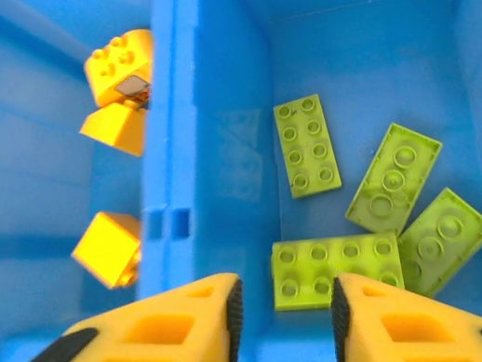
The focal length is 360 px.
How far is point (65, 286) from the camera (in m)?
0.249
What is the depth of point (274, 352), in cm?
16.6
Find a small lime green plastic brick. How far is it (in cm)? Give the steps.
Location: (311, 164)
Endpoints: (293, 101), (317, 191)
Apparent span = √((317 − 293)² + (191 − 101)²) = 93 px
Actual span ≈ 6.2 cm
Distance = focal length × actual span / apparent span = 360 × 6.2 / 93 = 24.0 cm
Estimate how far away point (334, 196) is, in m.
0.228
